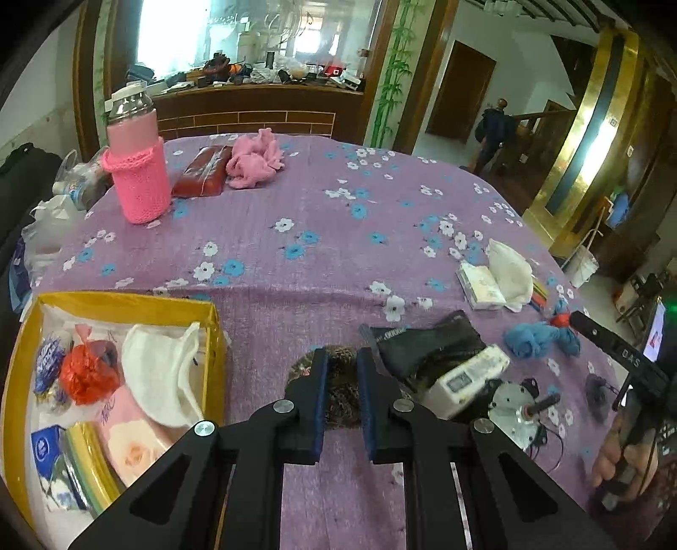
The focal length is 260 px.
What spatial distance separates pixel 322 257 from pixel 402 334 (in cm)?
12.5

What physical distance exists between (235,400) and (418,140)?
4323 millimetres

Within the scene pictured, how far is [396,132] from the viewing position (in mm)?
1128

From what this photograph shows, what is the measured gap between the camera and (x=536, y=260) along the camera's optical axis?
0.384 meters

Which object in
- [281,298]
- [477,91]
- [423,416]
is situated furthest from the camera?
[477,91]

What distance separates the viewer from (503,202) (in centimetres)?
53.5

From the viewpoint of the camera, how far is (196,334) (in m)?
0.150

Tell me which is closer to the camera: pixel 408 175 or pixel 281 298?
pixel 281 298

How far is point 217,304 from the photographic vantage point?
212 millimetres

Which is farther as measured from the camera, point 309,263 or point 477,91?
point 477,91

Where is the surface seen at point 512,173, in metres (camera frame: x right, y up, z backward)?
(2.172, 1.480, -2.587)

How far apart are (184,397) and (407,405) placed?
12.5 centimetres

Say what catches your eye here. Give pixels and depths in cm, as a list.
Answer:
- purple flowered tablecloth (296, 254): 27.0 cm
- yellow box (126, 303): 15.4 cm

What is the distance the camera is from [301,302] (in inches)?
9.14

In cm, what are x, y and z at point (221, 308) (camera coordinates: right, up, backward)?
(-10.6, -1.7, -21.1)

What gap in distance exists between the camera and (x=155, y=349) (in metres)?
0.135

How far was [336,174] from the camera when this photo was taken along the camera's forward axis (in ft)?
1.358

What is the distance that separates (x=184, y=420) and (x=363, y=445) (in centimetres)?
12.0
